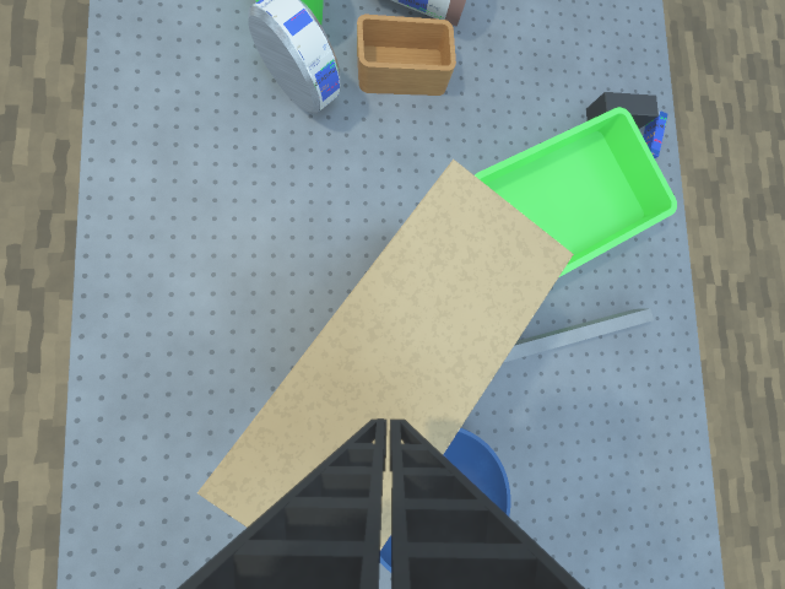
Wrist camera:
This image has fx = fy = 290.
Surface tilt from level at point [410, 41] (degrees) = 90
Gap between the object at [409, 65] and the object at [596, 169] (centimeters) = 10.6
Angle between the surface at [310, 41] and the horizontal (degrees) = 35
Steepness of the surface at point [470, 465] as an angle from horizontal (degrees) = 44
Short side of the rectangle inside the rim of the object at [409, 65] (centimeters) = 4.5
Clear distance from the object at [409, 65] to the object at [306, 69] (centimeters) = 3.1
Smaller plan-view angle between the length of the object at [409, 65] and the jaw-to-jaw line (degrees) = 4
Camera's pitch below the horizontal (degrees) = 82
